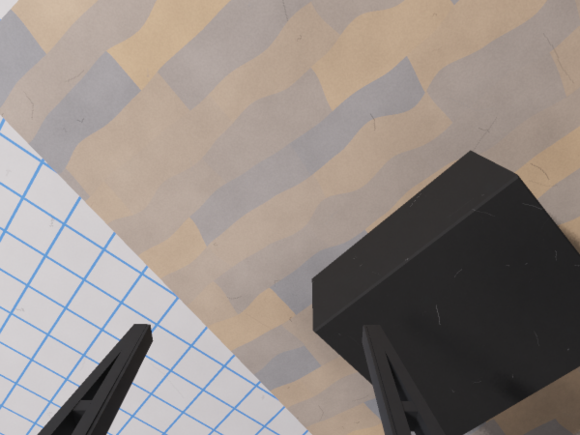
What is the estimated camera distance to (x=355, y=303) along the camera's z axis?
156 mm

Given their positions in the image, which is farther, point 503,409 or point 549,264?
point 503,409

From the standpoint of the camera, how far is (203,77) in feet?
0.566

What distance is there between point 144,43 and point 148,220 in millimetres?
79

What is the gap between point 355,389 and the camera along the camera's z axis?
0.227m

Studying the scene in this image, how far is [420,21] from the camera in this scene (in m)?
0.162

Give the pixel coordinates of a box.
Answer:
(466, 295)

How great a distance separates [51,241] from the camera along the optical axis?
0.667 feet

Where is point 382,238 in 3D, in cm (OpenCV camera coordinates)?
(4.1, 0.9, 17.8)

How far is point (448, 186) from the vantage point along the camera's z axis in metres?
0.168

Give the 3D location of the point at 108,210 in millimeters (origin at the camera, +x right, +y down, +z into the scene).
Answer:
(-87, -3, 195)

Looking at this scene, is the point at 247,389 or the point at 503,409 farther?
the point at 247,389

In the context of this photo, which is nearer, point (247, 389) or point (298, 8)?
point (298, 8)

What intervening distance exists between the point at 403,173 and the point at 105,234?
0.481 feet

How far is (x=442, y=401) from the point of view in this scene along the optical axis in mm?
172

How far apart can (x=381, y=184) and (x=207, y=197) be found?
0.267ft

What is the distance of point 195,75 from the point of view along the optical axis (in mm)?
172

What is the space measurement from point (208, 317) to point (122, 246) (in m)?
0.057
